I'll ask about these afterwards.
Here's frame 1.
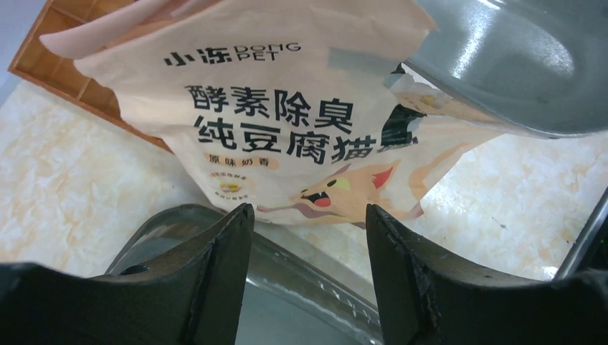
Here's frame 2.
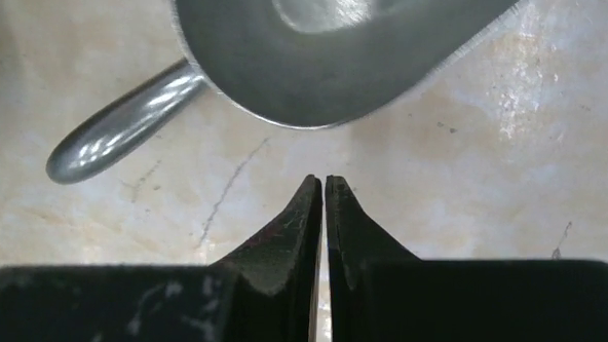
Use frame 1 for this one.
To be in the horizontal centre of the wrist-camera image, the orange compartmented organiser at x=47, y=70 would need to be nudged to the right.
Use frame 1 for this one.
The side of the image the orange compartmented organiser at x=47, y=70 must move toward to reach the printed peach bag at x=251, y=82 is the right.
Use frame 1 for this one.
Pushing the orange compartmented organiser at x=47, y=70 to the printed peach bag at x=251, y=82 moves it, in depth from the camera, closer
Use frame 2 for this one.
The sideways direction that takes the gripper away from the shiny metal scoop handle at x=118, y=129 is right.
